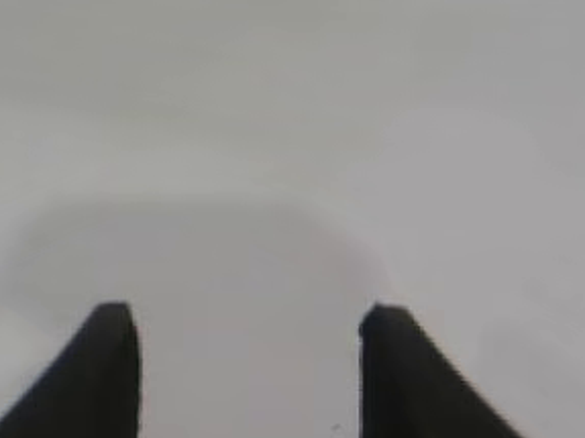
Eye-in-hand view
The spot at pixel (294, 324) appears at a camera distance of 251 millimetres.
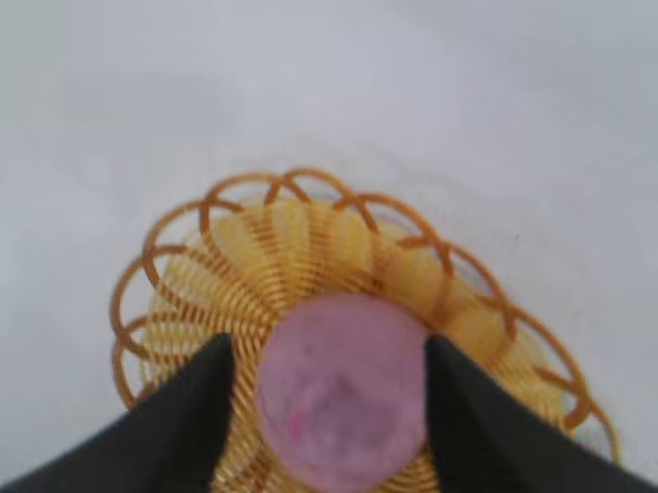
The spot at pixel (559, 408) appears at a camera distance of 184 millimetres.
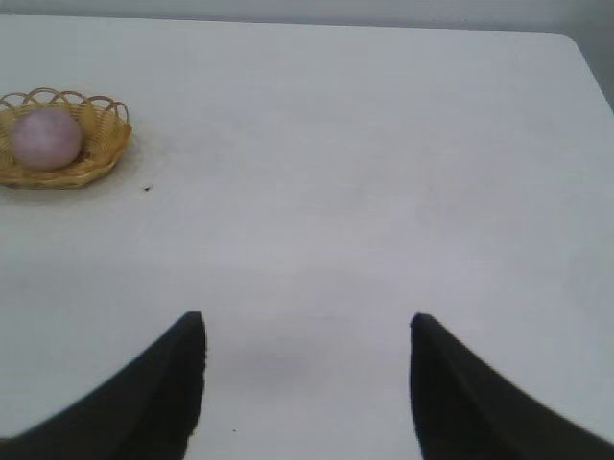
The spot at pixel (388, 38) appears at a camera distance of 602 millimetres.
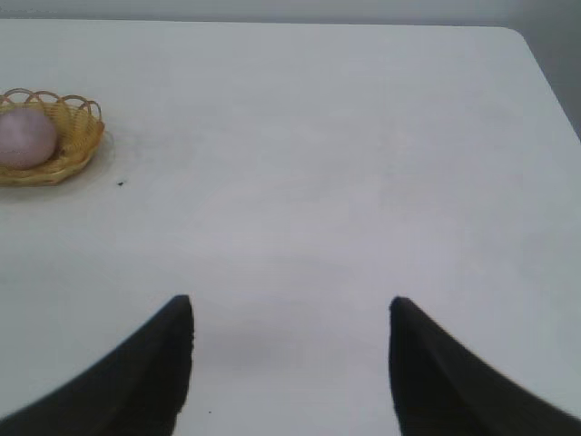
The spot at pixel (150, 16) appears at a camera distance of 681 millimetres.
